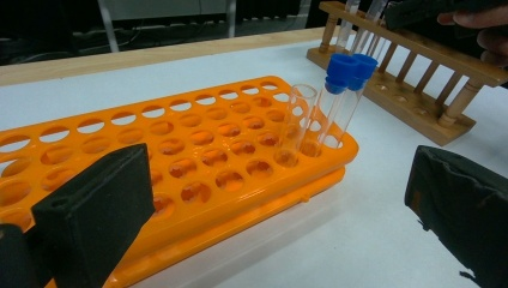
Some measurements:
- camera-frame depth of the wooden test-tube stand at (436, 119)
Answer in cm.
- 30.9 centimetres
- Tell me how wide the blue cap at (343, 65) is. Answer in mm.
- 15 millimetres
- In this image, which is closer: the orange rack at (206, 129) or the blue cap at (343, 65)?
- the blue cap
